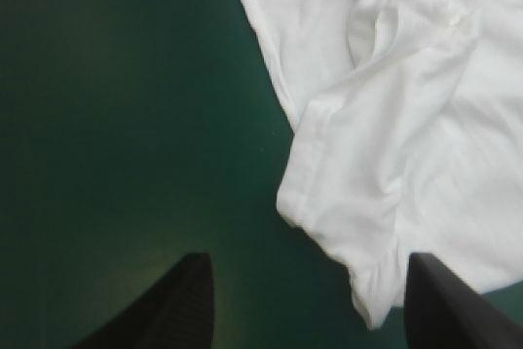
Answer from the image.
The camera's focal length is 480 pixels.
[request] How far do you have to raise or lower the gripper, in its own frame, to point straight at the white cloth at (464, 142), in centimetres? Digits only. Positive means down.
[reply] 2.4
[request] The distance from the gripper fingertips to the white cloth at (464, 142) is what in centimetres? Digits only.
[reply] 20.7
